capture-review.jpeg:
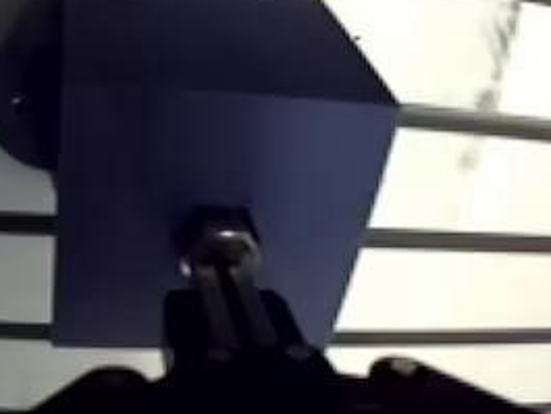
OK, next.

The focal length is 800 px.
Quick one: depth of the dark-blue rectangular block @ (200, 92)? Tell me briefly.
Looks like 16.5 cm.

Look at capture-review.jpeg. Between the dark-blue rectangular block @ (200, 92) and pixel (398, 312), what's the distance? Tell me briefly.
About 17.6 cm apart.

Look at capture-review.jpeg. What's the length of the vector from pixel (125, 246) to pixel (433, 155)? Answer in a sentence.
That's roughly 13.2 cm.

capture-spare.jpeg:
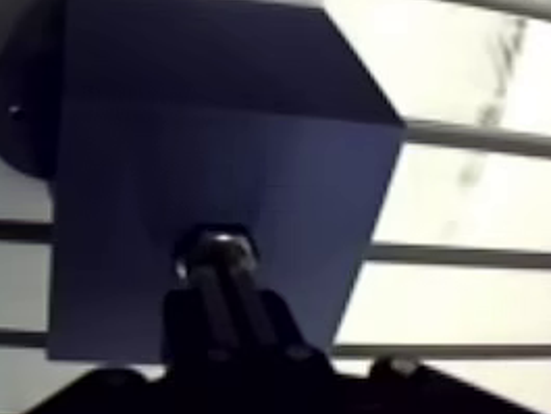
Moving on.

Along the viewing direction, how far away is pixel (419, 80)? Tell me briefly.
Approximately 25.0 cm.

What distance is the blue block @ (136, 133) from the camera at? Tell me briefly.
Approximately 16.1 cm.

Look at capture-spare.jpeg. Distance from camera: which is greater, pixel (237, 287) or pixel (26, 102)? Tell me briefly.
Pixel (26, 102), I'd say.

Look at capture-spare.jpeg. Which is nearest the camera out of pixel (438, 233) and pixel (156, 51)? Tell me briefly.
Pixel (156, 51), it seems.

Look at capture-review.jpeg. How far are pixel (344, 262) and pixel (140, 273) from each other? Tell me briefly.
About 5.1 cm.

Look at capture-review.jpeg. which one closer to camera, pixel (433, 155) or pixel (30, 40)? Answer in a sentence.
Pixel (30, 40) is closest.

